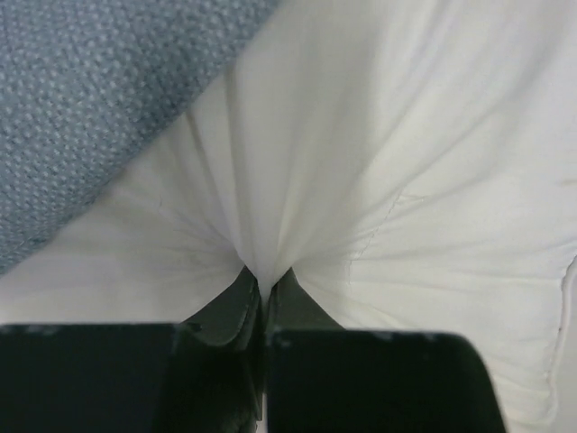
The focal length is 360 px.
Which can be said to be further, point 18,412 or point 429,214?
point 429,214

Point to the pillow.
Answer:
(406, 180)

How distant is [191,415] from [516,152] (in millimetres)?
165

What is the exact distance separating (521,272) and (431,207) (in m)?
0.062

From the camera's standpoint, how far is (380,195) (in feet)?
0.482

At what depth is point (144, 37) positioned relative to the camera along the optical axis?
10.4 centimetres

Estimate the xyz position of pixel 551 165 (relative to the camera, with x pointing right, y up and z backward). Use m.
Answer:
(0.115, 0.024, -0.152)

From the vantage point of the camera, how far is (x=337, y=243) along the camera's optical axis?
15.0cm

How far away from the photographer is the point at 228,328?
0.073m

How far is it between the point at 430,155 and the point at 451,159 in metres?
0.011

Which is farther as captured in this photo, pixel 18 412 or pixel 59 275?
pixel 59 275

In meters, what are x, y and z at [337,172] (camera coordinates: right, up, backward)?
(0.021, 0.019, -0.143)

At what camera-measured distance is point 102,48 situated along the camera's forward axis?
0.344ft

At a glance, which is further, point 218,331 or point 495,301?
point 495,301

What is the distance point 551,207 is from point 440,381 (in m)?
0.166

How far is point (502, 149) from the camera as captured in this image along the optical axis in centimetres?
15.1

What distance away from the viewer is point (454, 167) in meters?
0.150

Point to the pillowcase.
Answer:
(81, 108)

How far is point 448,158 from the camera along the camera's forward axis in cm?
14.8
